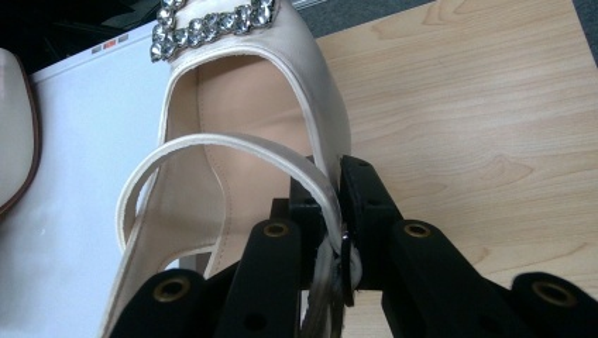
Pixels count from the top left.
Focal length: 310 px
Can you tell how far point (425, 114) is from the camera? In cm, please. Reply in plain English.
That's 29.5 centimetres.
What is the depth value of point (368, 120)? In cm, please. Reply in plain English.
About 31.5 centimetres.
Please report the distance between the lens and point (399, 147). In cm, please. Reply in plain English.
Around 29.8 centimetres.
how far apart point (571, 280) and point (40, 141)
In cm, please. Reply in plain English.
roughly 41.6 centimetres
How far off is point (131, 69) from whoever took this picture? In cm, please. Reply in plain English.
Looks like 20.9 centimetres.
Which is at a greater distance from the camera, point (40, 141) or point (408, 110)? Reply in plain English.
Farther: point (408, 110)
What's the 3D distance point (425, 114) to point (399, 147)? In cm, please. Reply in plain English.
It comes to 3.9 centimetres.
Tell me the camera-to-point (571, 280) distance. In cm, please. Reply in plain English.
Somewhere near 23.1 centimetres.
